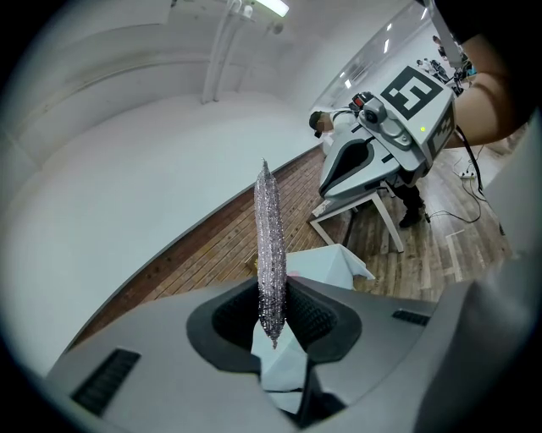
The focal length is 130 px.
the point at x=321, y=245 distance from viewpoint - 1.431 meters
the point at x=292, y=228 camera depth - 1.334 meters
range to the point at x=382, y=251 - 1.112 meters
camera range to the point at x=386, y=249 - 1.079 meters
depth difference (the point at x=360, y=139 farther than the point at x=273, y=234) - 0.052 meters
